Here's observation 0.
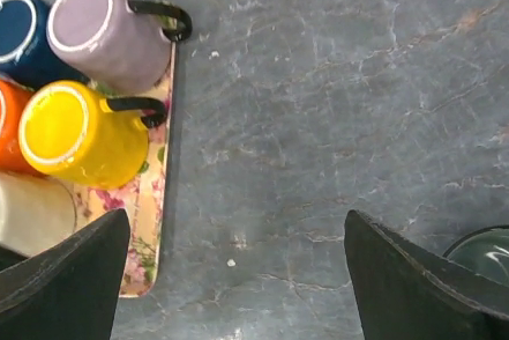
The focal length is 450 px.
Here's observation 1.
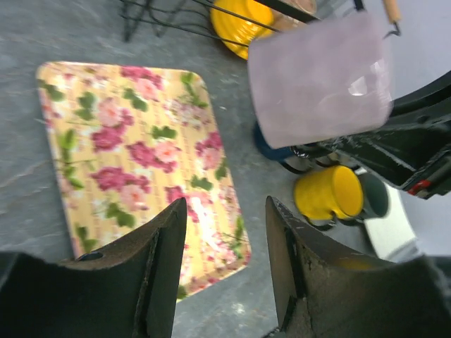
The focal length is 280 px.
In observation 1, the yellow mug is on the right.
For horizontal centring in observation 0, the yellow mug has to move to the right.
